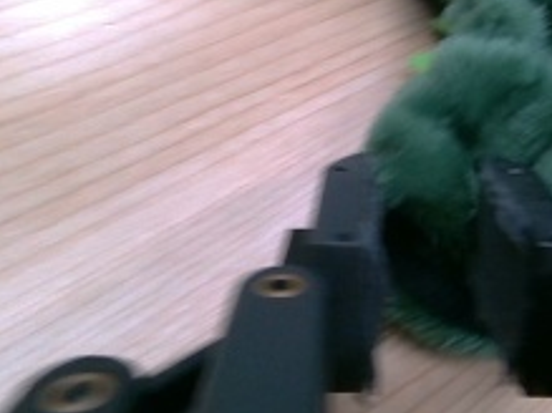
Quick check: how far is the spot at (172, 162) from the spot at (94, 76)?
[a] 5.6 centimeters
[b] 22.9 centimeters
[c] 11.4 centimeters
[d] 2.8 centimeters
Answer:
d
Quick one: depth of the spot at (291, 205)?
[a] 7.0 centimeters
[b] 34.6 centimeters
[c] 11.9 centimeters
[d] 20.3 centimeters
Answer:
c
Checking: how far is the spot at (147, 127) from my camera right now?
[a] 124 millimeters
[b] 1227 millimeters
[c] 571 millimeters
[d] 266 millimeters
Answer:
a
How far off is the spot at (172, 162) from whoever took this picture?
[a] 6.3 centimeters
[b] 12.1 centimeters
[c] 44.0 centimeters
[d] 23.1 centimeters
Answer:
b
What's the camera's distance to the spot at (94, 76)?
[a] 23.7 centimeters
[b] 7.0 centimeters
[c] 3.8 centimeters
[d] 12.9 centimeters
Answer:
d
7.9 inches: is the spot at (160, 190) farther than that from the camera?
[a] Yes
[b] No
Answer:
b
